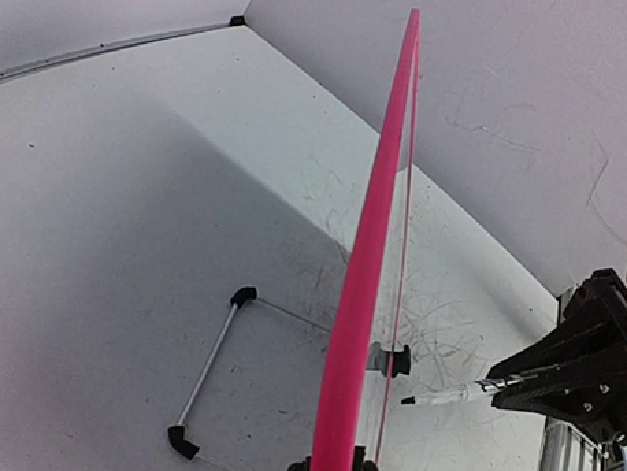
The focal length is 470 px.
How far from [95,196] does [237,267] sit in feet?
0.474

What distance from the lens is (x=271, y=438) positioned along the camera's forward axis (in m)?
0.326

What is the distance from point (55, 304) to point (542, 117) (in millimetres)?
660

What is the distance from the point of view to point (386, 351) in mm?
440

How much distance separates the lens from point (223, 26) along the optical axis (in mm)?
755

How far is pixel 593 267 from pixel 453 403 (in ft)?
1.370

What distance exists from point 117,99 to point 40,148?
0.122m

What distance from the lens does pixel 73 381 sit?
0.278m

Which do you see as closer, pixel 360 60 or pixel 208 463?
pixel 208 463

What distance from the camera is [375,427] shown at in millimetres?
377

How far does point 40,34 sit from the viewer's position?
439 millimetres

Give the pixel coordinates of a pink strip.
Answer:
(368, 249)

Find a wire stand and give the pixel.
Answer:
(208, 370)

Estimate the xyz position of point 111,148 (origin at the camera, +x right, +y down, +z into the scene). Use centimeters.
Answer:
(-20.0, -8.6, 42.7)

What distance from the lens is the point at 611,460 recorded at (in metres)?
0.487

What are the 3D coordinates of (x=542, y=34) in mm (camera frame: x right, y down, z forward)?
(327, -291, 573)

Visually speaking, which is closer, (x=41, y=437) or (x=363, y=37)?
(x=41, y=437)

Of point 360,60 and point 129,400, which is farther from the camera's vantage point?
point 360,60

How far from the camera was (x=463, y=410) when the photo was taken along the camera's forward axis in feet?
1.433
